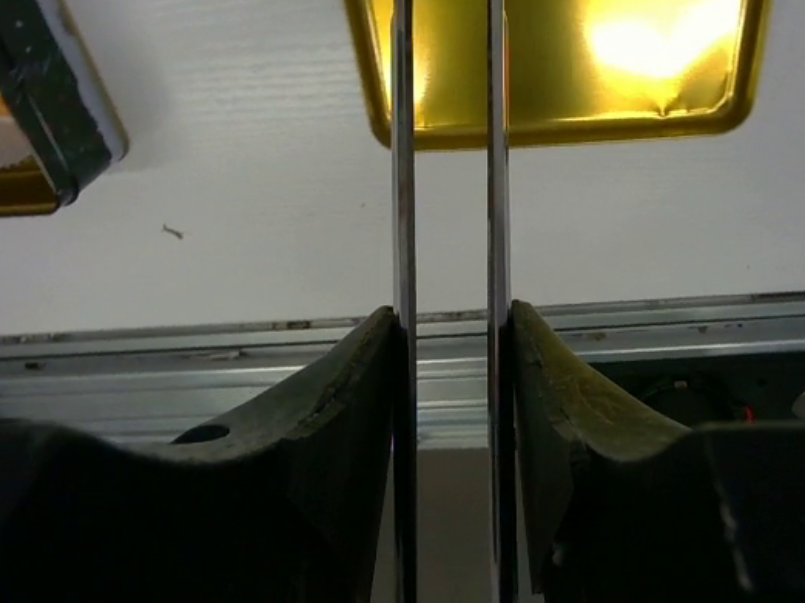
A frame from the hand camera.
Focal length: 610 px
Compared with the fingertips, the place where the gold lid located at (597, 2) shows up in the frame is higher.
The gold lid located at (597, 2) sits 17.2 cm from the gripper's fingertips.
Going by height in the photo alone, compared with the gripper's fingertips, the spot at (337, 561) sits lower.
